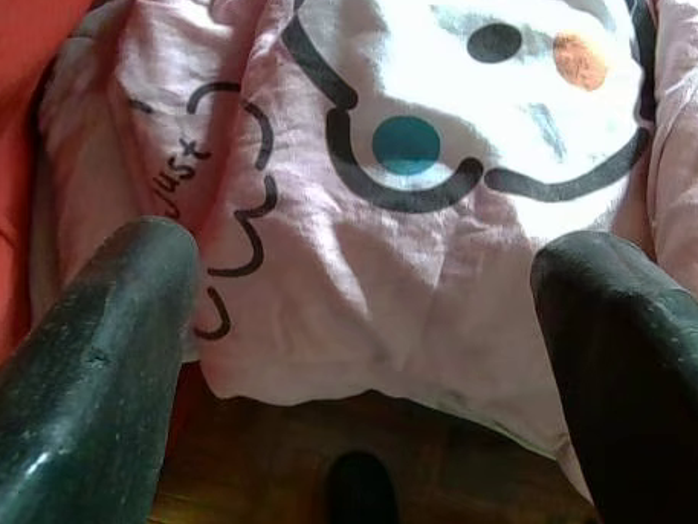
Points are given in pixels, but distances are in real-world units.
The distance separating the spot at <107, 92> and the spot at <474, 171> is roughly seven inches.
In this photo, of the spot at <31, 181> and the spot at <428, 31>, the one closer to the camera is the spot at <428, 31>.
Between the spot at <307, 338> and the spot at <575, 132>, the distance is six inches.
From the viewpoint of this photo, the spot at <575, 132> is ten inches away.
